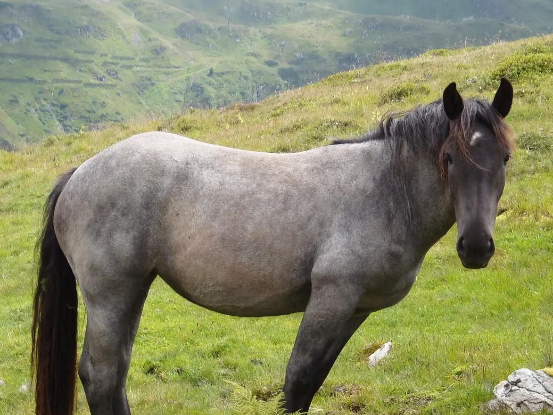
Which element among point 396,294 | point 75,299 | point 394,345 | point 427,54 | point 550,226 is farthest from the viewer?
point 427,54

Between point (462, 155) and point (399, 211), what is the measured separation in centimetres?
78

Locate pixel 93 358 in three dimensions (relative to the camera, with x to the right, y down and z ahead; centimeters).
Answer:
(-184, 152, 645)

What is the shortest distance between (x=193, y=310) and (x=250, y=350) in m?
2.74

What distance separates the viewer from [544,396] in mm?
6909

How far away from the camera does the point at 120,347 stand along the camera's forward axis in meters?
6.47

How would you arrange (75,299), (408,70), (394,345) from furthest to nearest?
(408,70)
(394,345)
(75,299)

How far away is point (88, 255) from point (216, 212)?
1.39m

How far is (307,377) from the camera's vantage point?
5.85 m

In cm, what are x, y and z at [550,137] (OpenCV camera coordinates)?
(686, -174, 1599)

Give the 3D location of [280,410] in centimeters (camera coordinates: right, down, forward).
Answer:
(4, 186, 582)

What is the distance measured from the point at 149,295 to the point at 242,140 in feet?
26.3

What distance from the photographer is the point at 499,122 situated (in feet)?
18.0

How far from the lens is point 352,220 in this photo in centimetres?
585

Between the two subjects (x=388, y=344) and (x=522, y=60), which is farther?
(x=522, y=60)

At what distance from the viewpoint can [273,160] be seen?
6469 mm

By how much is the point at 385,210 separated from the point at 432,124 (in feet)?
2.93

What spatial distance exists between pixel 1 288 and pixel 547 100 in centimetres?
1546

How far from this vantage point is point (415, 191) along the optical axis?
232 inches

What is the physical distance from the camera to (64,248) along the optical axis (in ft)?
22.4

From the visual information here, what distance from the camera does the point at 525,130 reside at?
55.0 ft

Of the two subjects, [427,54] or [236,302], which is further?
[427,54]

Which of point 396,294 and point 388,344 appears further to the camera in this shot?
point 388,344
